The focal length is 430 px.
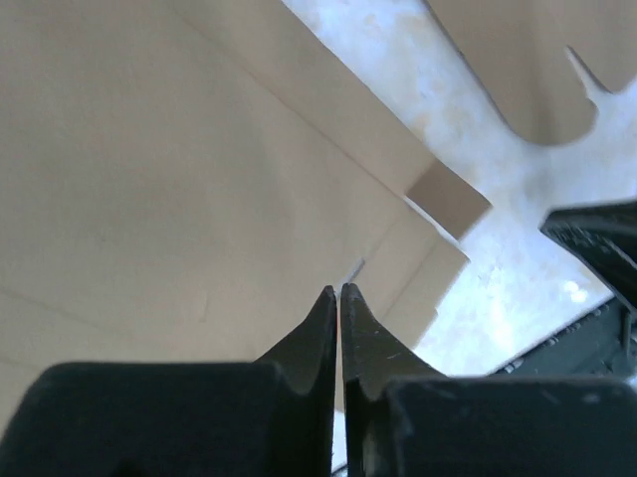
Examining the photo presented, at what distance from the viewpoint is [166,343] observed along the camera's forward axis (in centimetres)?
21.4

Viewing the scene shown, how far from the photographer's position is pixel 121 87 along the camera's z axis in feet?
0.556

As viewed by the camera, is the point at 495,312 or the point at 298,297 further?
the point at 495,312

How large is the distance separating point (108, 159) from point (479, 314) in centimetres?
24.8

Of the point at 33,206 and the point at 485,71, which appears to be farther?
the point at 485,71

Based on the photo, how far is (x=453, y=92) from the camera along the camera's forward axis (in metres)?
0.227

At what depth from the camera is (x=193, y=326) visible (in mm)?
216

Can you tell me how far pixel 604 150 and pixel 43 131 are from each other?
1.084 ft

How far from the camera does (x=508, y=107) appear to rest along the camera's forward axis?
24.1 centimetres

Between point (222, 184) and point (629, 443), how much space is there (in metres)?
0.185

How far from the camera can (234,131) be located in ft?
0.627

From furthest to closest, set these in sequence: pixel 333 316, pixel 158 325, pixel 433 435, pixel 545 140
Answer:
1. pixel 545 140
2. pixel 158 325
3. pixel 333 316
4. pixel 433 435

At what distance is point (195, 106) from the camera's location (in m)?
0.182

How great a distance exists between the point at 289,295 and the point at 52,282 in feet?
0.352

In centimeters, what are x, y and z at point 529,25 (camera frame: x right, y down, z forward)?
(11.6, -11.8, 22.9)

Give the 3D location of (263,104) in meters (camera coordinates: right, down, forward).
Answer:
(-0.024, -0.059, 0.192)

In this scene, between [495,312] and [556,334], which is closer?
[495,312]

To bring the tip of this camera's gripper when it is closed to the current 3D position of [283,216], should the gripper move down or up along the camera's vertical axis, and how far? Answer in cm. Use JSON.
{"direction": "up", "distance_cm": 3.0}

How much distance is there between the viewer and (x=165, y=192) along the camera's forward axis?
189 mm

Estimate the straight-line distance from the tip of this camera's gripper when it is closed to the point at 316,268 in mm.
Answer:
84

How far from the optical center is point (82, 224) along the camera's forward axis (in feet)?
0.594

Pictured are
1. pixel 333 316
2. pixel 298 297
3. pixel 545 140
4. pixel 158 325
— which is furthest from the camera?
pixel 545 140

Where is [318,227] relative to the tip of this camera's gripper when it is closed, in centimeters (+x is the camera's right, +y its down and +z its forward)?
(-0.8, -2.5, 7.5)

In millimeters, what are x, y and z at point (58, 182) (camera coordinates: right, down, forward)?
(-102, -22, 173)

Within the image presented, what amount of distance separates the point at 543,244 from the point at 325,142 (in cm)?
19.0

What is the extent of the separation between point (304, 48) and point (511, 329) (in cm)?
25.2

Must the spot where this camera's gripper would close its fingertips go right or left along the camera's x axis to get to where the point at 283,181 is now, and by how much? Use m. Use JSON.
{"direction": "left", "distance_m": 0.025}
